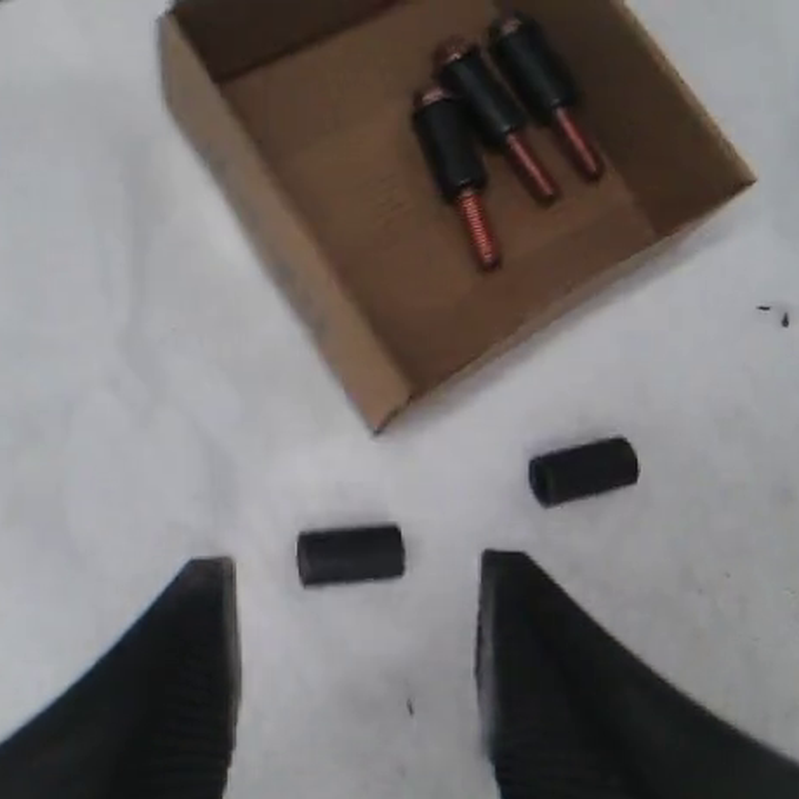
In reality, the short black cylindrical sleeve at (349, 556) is 0.017 m wide.
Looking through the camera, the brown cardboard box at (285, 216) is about 0.243 m away.
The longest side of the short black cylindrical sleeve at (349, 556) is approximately 0.034 m.
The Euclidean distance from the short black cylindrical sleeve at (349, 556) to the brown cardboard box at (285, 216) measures 0.104 m.
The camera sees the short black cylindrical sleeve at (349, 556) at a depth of 0.263 m.
